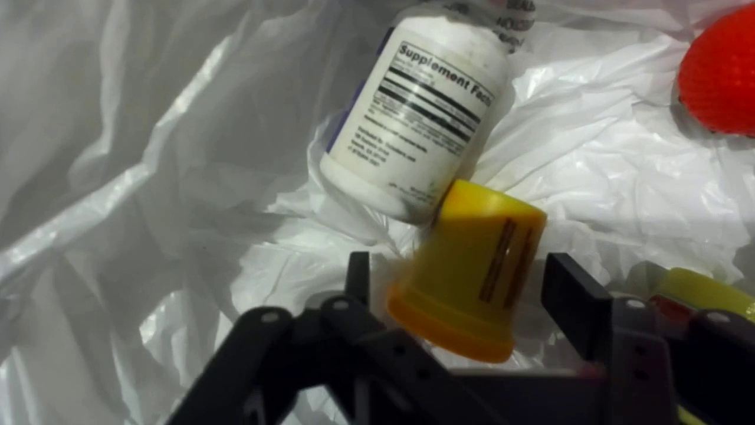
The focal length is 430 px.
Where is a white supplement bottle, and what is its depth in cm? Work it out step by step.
Position in the image: (428, 93)
Edge pixels: (375, 64), (482, 121)
Span in pixels = √((482 - 375)² + (121 - 64)²) = 121 px
True span ≈ 4.0 cm
Distance from the camera = focal length × true span / span in pixels = 430 × 4.0 / 121 = 14.2 cm
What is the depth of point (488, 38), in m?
0.135
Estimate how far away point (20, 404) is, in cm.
11.2
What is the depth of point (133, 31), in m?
0.100
